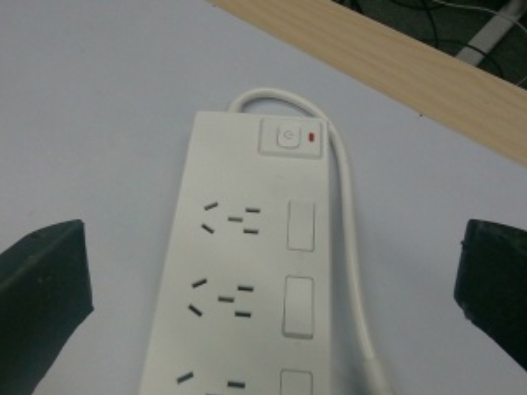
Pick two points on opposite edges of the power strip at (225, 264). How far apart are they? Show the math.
True size ≈ 8.4 cm
Endpoints: (166, 264), (329, 264)
Size in pixels = 329 − 166 = 163 px
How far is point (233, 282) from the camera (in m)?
0.190
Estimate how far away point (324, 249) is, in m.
0.197
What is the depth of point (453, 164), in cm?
24.9
